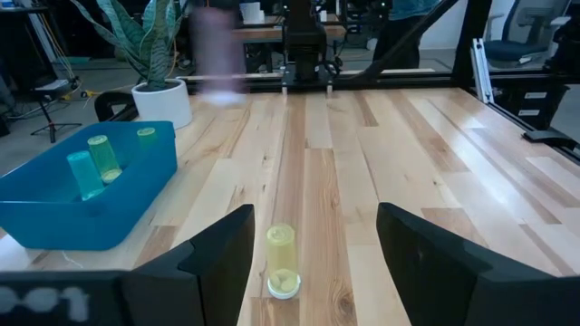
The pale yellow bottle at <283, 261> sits 224 mm from the camera.
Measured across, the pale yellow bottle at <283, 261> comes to 23 mm.
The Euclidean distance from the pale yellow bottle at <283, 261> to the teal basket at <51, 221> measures 222 mm.
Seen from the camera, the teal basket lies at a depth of 269 mm.
